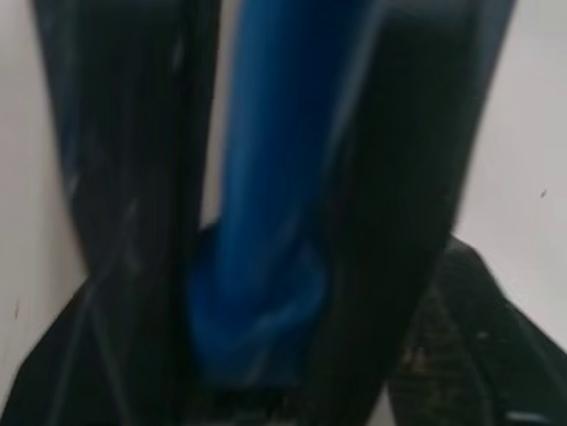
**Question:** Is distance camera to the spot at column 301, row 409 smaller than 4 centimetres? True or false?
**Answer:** false

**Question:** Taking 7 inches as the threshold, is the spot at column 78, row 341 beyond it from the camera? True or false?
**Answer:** false

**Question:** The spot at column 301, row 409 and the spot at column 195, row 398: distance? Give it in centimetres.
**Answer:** About 1.1 centimetres apart.

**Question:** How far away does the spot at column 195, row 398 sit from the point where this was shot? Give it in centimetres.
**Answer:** It's roughly 6.6 centimetres from the lens.

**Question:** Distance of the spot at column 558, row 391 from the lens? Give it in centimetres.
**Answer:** It's roughly 6.5 centimetres from the lens.

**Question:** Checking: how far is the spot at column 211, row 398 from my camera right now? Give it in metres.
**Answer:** It's 0.066 metres away.

